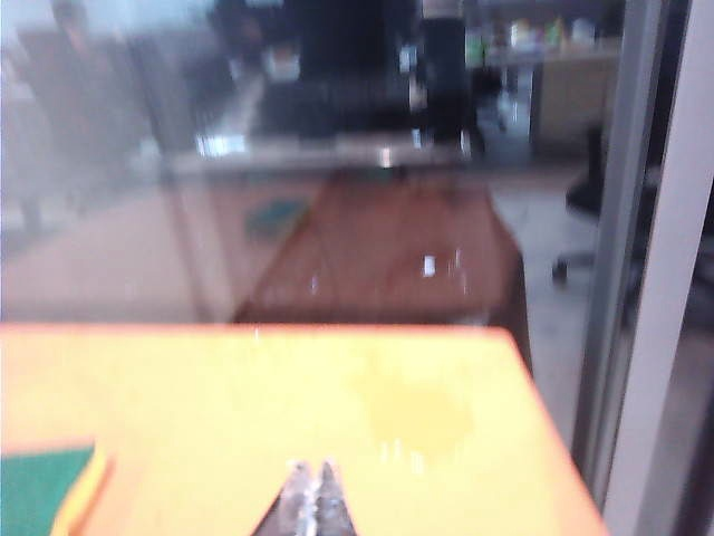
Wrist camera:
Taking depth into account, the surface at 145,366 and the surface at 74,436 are 9.2 centimeters apart.
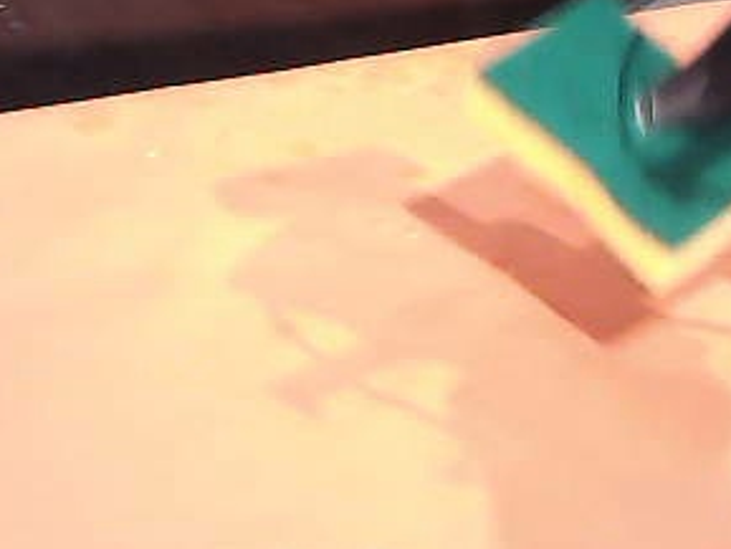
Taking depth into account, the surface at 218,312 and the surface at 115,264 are 4.5 centimeters apart.
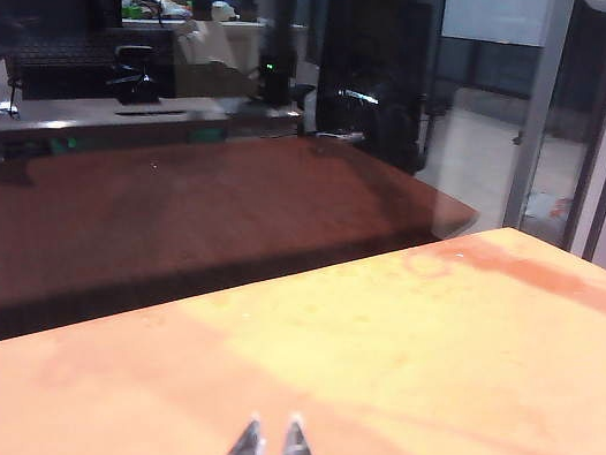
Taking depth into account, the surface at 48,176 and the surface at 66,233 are 22.1 centimeters apart.
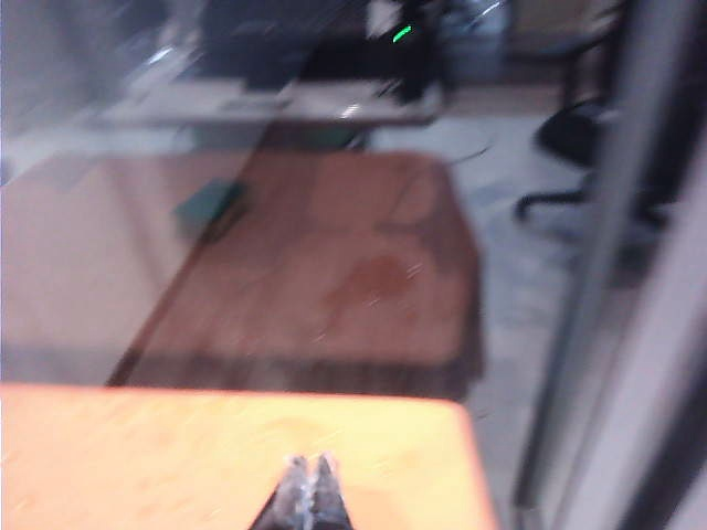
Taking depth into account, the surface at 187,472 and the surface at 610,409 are 32.8 centimeters apart.
